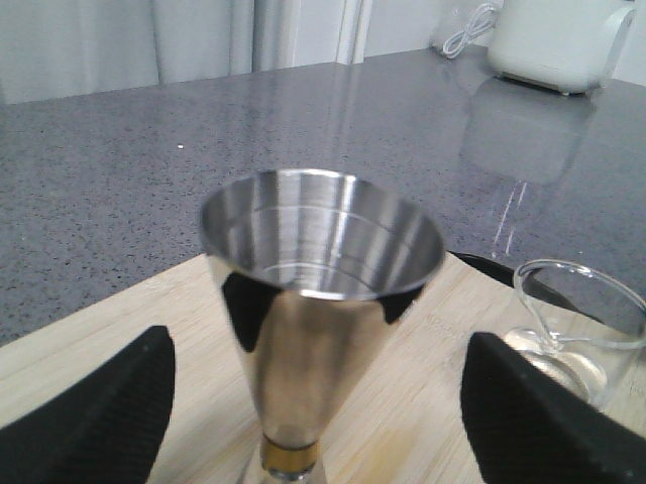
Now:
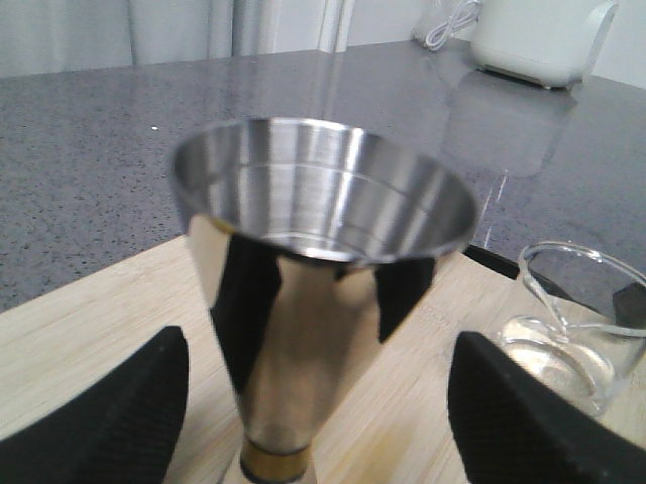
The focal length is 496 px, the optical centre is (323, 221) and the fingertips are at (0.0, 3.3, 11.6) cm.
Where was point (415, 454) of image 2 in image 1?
[420, 454]
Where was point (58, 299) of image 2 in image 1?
[96, 312]
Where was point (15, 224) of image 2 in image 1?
[56, 241]
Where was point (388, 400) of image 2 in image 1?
[395, 405]
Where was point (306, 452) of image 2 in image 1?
[314, 447]
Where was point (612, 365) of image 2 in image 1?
[605, 373]
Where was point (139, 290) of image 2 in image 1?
[170, 303]
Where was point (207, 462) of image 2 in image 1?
[231, 458]
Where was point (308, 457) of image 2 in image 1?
[316, 452]
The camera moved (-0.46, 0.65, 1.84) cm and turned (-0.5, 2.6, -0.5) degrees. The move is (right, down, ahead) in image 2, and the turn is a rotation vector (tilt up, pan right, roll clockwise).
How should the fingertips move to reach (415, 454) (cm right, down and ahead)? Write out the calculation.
Same point in image 1: (420, 454)
Lens distortion: small
Corrected for the turn = (420, 454) rotated by (0.5, -2.6, 0.5) degrees = (394, 448)
Shift in x = 394 - 415 = -21 px
Pixels from centre = 394 - 323 = 71 px
Depth = (focal length * move right - pixels from centre * move ahead) / shift = (496 * (-0.46) - 71 * 1.84) / (-21) = (-228.16 - 130.64) / (-21) = -358.8 / (-21) = 17.1 cm
Right of the camera ≈ 3.1 cm
Down from the camera ≈ 7.9 cm
Offset = (right, down, depth) - fingertips = (3.1, 7.9, 17.1) - (0.0, 3.3, 11.6) = (3.1, 4.6, 5.5) cm
Would closing now pinch that exact spot? no
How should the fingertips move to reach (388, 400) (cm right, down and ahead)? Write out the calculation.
Same point in image 1: (395, 405)
Lens distortion: small, but the parallax is too slight for a reliable depth
Estimated depth ≈ 18.9 cm
Right of the camera = (x - centre x) * depth / focal length = (388 - 323) * 18.9 / 496 = 2.5 cm
Down from the camera = (y - centre y) * depth / focal length = (400 - 221) * 18.9 / 496 = 6.8 cm
Offset = (right, down, depth) - fingertips = (2.5, 6.8, 18.9) - (0.0, 3.3, 11.6) = (2.5, 3.5, 7.3) cm
Would closing now pinch that exact spot? no
